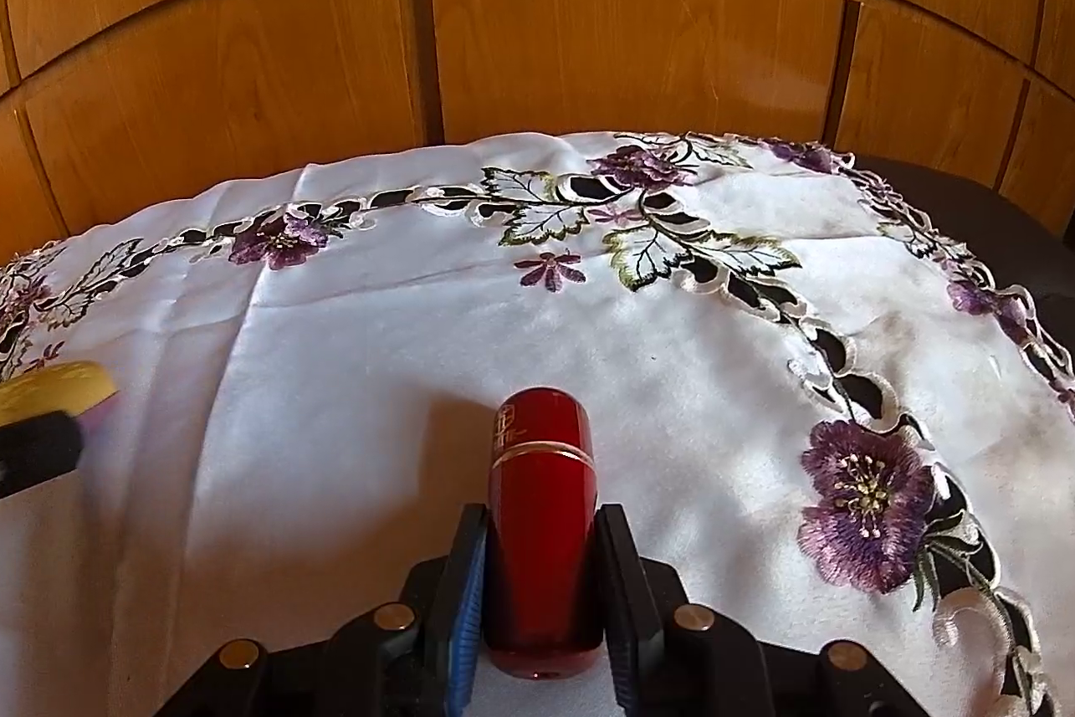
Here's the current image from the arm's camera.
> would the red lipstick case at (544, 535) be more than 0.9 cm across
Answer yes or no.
Yes.
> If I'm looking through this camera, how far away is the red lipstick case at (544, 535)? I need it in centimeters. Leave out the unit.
10.5
